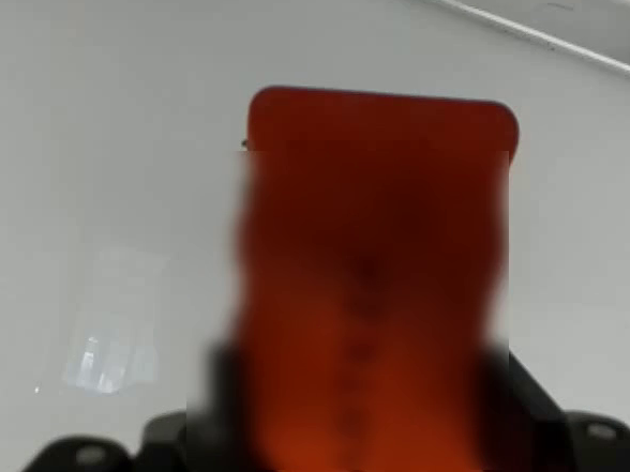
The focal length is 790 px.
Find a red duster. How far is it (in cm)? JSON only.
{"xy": [375, 271], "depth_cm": 15.8}
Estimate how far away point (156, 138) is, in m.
0.300
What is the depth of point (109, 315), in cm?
32.6
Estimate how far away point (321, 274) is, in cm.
15.8
